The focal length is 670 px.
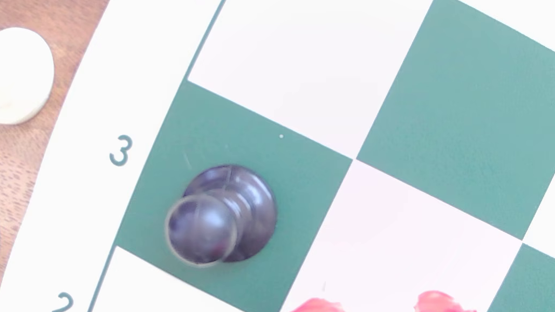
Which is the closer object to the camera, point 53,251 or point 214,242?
point 214,242

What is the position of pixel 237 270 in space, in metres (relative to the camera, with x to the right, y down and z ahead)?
(-0.008, 0.022, 0.128)

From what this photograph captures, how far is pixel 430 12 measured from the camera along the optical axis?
12.2 centimetres

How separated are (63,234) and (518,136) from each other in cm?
9.4

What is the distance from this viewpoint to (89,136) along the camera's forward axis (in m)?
0.13

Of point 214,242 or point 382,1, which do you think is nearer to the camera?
point 214,242

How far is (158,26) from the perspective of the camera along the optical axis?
5.03 inches

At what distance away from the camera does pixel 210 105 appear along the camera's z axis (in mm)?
127

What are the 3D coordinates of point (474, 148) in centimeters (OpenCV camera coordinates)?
(3.7, -0.1, 12.2)

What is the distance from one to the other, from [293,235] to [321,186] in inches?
0.43

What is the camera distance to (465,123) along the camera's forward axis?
0.12m

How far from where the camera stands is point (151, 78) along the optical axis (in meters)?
0.13

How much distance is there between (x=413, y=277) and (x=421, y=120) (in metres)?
0.03

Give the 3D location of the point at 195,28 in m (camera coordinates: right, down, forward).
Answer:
(-0.016, -0.025, 0.127)

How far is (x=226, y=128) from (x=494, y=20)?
56mm

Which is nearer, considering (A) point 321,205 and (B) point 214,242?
(B) point 214,242

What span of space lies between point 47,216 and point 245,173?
4.5cm

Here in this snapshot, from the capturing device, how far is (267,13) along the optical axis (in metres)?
0.13

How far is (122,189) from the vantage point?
130 millimetres

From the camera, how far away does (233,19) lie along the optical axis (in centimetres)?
12.6
